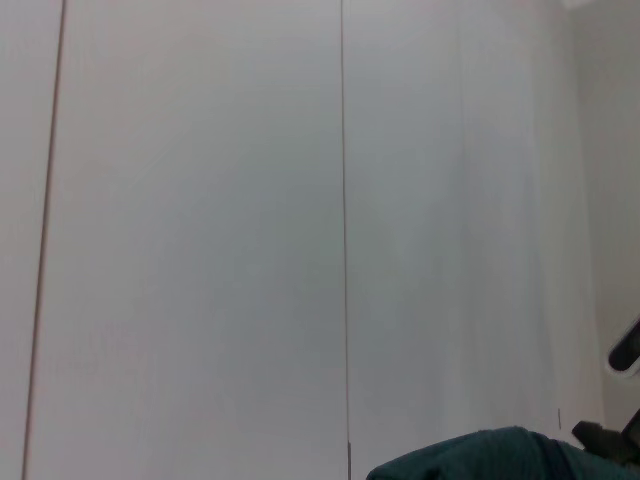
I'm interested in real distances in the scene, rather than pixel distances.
direct distance the spot at pixel (506, 257)–the spot at pixel (168, 438) - 78 cm
lens-to-spot at pixel (168, 438) distance - 51 cm
closer to camera (the spot at pixel (298, 86) vs the spot at pixel (506, 257)) - The spot at pixel (298, 86)
